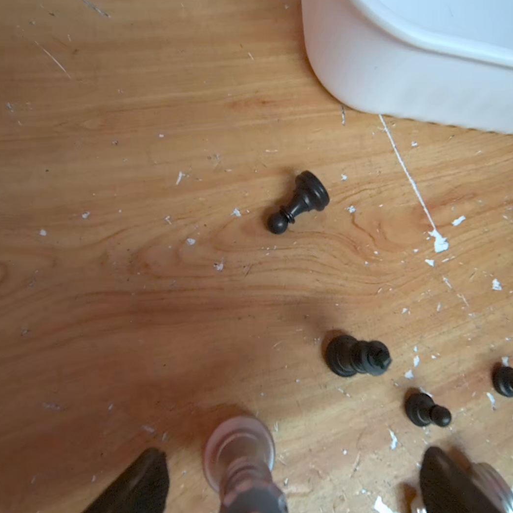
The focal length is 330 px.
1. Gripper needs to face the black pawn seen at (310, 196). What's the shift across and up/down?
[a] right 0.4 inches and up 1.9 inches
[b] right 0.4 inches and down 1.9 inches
a
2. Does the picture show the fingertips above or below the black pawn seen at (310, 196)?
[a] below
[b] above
a
